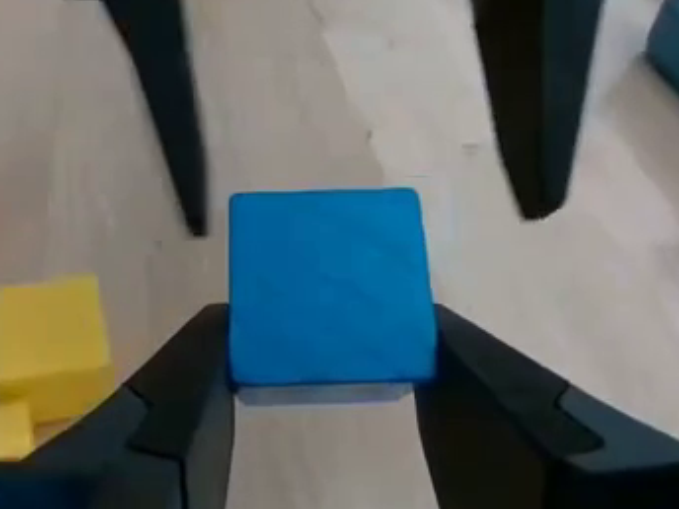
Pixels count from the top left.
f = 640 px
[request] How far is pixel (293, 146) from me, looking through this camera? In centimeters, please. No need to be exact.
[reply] Roughly 28 centimeters from the viewpoint.
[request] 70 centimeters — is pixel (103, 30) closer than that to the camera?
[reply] yes
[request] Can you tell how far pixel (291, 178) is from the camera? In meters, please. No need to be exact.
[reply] It's 0.27 meters away.
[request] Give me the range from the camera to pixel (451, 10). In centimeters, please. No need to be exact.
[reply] That's 41 centimeters.
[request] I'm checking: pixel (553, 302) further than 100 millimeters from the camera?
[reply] yes
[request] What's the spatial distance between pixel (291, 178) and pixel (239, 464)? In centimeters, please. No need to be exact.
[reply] It comes to 12 centimeters.
